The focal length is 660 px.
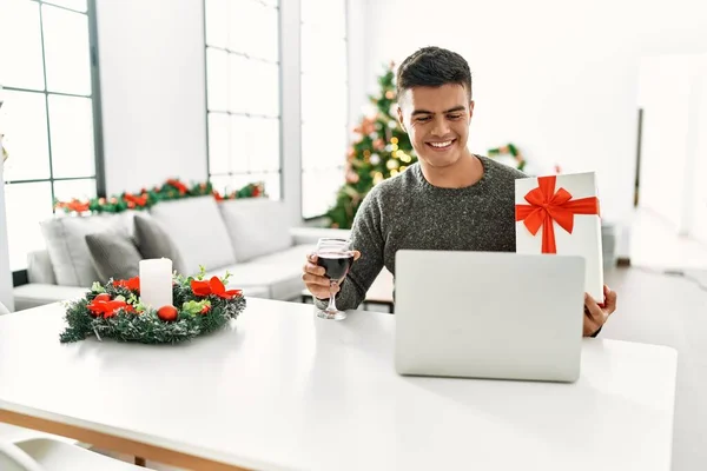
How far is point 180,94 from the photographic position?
14.6 ft

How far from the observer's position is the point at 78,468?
52.0 inches

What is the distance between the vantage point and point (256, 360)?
1.22m

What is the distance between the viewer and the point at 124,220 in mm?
3570

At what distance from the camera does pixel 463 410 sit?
0.99m

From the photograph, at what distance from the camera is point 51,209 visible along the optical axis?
359cm

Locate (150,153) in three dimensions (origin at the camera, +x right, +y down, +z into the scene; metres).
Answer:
(-1.28, -0.52, 4.15)

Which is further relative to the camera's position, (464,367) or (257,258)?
(257,258)

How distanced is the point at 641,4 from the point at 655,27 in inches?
10.4

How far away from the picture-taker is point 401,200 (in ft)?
5.86

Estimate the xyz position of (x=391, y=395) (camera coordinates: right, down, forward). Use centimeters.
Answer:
(6, 25, 104)

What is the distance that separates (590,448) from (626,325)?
12.0ft

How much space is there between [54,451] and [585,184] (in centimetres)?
118

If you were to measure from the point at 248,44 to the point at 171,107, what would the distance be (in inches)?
51.5

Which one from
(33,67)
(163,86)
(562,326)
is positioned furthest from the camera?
(163,86)

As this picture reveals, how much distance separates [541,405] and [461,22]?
6.60m

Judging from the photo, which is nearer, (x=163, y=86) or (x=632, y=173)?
(x=163, y=86)

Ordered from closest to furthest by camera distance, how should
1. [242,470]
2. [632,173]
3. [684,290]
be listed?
1. [242,470]
2. [684,290]
3. [632,173]

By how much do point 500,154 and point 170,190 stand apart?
394 centimetres

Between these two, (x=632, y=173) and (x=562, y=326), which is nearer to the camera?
(x=562, y=326)

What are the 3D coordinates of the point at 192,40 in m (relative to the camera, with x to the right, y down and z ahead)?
(-1.12, -1.35, 4.56)

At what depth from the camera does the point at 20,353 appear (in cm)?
126

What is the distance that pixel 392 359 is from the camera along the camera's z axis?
3.98 feet
